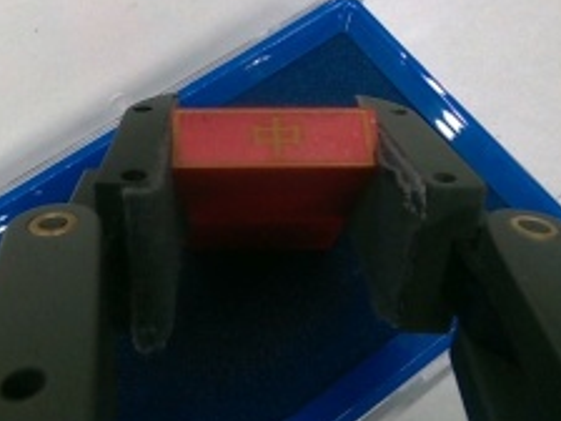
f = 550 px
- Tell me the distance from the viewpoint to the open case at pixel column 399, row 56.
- 5.4 in
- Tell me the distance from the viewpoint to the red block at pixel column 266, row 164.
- 3.6 in
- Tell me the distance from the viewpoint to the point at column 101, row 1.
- 6.2 in
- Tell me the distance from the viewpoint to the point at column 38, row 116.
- 5.6 in
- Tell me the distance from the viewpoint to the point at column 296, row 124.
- 3.8 in
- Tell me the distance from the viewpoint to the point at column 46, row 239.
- 2.8 in
